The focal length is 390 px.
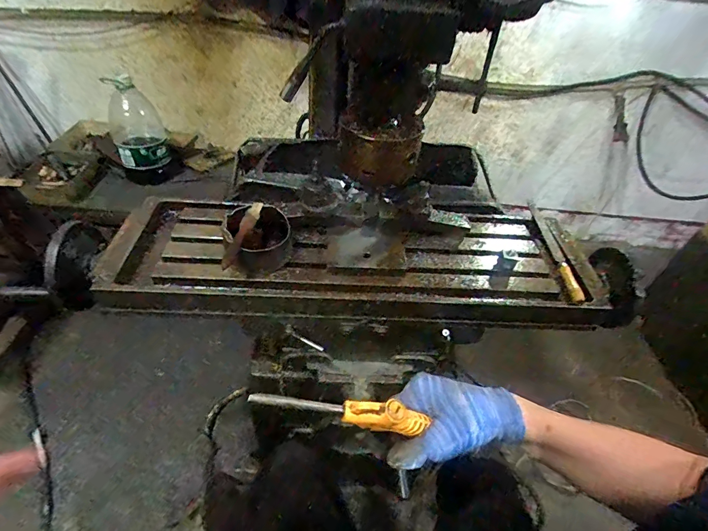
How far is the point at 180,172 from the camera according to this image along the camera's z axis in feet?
5.030

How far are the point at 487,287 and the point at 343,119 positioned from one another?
1.451 ft

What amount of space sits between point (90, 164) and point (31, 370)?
739mm

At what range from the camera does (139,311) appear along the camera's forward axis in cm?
59.7

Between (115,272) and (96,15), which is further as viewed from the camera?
(96,15)

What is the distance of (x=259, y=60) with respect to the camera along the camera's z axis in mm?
1554

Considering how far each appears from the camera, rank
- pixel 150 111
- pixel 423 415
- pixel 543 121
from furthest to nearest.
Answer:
pixel 543 121, pixel 150 111, pixel 423 415

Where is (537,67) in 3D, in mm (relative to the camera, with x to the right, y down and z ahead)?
(734, -792, 1560)

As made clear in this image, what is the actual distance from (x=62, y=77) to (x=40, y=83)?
3.71 inches

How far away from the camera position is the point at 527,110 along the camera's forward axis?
1657 millimetres

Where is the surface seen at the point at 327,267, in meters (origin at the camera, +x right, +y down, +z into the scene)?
(-0.042, 0.003, 0.624)

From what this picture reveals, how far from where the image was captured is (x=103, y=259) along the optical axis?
622 millimetres

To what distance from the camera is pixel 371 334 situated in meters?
0.657

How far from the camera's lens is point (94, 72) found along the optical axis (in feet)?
5.328

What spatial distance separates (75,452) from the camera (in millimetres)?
1154

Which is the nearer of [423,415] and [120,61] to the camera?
[423,415]

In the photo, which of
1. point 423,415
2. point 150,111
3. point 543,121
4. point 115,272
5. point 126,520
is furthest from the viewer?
point 543,121

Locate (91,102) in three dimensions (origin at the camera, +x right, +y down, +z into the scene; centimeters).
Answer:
(-115.2, -71.4, 171.1)

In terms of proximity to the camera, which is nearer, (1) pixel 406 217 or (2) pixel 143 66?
(1) pixel 406 217

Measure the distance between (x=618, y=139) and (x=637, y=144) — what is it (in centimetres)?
10.6

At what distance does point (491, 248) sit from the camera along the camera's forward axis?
2.346ft

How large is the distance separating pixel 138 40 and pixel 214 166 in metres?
0.572

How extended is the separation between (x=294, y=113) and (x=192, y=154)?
1.603 feet
